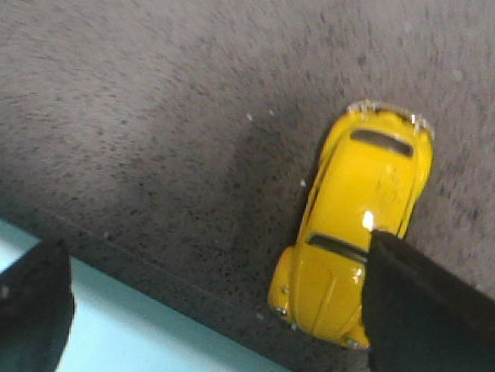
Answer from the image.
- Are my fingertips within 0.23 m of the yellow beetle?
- Yes
